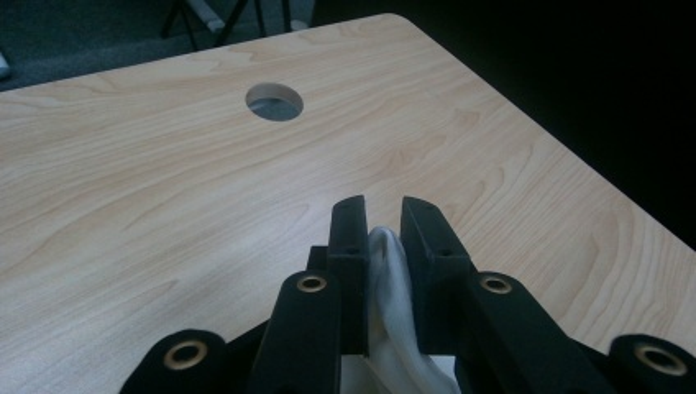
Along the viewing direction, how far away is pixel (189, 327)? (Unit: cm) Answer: ~19.5cm
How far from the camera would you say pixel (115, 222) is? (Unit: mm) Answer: ~215mm
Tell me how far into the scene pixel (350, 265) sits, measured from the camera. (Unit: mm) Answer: ~77mm
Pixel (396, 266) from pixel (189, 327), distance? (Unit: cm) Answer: ~15.9cm
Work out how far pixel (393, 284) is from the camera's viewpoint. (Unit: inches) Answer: ~3.2in
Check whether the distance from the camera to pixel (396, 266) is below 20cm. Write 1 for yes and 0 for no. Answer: 1
